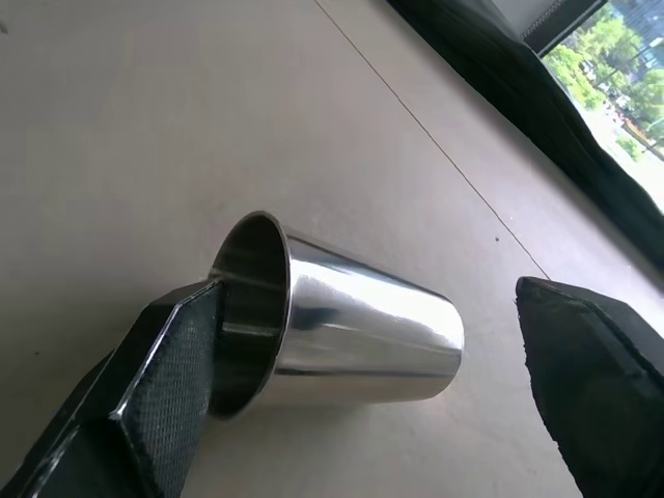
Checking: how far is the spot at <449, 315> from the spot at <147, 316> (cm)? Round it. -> It's about 11 centimetres.
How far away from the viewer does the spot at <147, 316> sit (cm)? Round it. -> About 7 centimetres.
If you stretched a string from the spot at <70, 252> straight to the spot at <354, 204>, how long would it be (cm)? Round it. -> Looks like 13 centimetres.
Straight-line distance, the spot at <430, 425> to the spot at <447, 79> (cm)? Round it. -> I get 34 centimetres.
